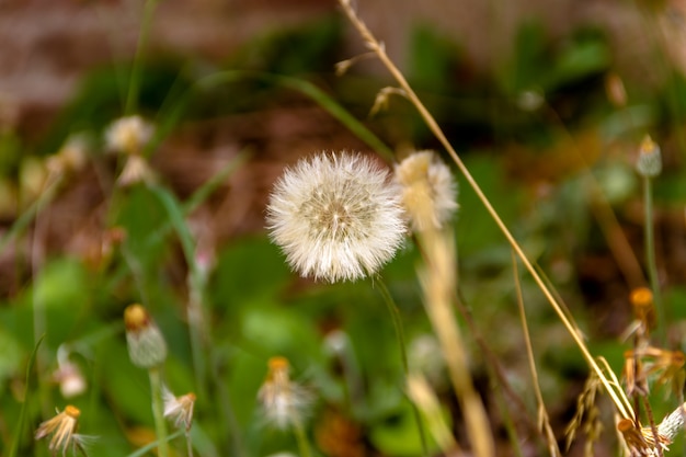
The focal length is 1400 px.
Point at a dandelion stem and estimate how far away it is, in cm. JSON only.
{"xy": [652, 255], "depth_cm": 41.8}
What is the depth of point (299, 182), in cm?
35.8
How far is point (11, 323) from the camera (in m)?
0.552
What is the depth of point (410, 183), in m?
0.399
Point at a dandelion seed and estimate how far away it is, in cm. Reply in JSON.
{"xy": [335, 217], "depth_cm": 35.4}
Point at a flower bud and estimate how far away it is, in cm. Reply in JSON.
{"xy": [144, 338], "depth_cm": 37.1}
